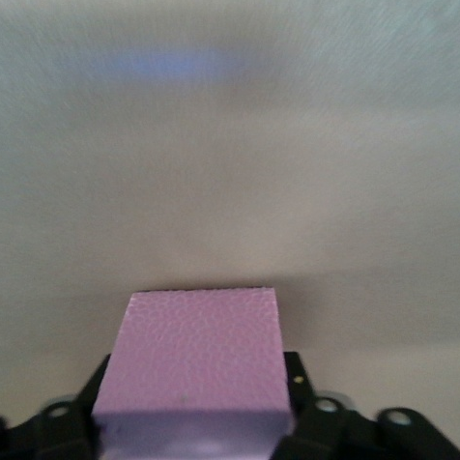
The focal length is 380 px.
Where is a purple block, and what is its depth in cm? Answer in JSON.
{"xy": [192, 388], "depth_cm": 11.5}
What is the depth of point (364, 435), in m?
0.104
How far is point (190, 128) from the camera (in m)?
0.130
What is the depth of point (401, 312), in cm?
16.6
